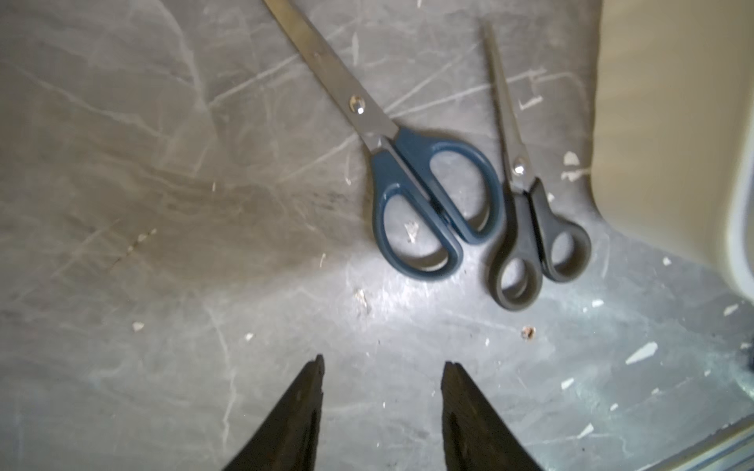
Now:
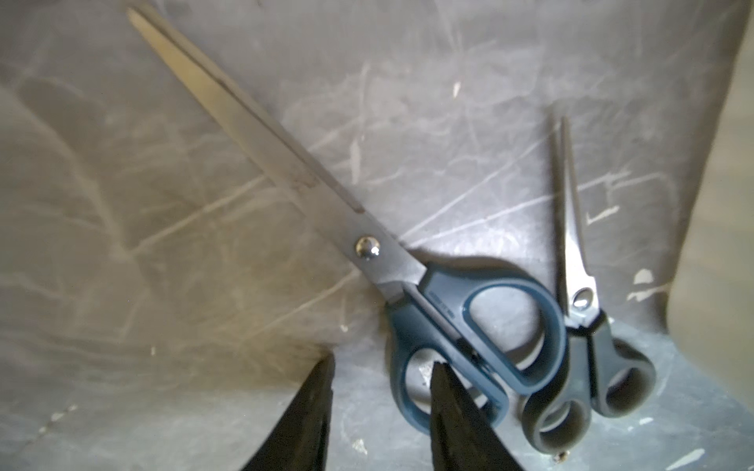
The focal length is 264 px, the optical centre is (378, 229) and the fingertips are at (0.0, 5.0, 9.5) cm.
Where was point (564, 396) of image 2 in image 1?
[516, 253]
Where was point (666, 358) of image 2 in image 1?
[602, 239]
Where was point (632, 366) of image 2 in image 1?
[569, 231]
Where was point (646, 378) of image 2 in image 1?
[584, 245]
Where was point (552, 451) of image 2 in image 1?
[517, 311]
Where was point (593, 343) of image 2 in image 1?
[533, 206]
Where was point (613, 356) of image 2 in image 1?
[552, 221]
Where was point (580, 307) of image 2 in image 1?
[518, 173]
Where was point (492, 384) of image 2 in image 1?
[453, 234]
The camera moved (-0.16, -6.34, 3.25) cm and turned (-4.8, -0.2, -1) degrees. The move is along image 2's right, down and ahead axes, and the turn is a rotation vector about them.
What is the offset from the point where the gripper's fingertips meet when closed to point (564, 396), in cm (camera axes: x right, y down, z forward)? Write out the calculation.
In image 1: (516, 253)
Lens distortion: small
With the camera's turn undone = (516, 253) rotated by (4.8, 0.2, 1) degrees = (516, 233)
Shift in y = 233 − 396 = -163 px
Pixels from centre = 233 − 229 = 4 px
Depth = (focal length × move down − pixels from centre × move ahead) / shift = (264 × (-6.34) − 4 × 3.25) / (-163) = (-1673.76 − 13) / (-163) = -1686.76 / (-163) = 10.3 cm
Right of the camera ≈ 7.3 cm
Down from the camera ≈ 6.1 cm
From the fingertips = (right, down, depth) − fingertips = (7.3, 6.1, 10.3) − (0.0, 5.0, 9.5) = (7.3, 1.1, 0.8) cm
Between the fingers? no
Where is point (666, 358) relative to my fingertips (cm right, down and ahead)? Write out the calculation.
In image 1: (602, 239)
Lens distortion: small
With the camera's turn undone = (602, 239) rotated by (4.8, 0.2, 1) degrees = (604, 221)
Shift in y = 221 − 358 = -137 px
Pixels from centre = 221 − 229 = -8 px
Depth = (focal length × move down − pixels from centre × move ahead) / shift = (264 × (-6.34) − (-8) × 3.25) / (-137) = (-1673.76 − (-26)) / (-137) = -1647.76 / (-137) = 12.0 cm
Right of the camera ≈ 13.1 cm
Down from the camera ≈ 5.6 cm
From the fingertips = (right, down, depth) − fingertips = (13.1, 5.6, 12.0) − (0.0, 5.0, 9.5) = (13.1, 0.6, 2.5) cm
Between the fingers? no
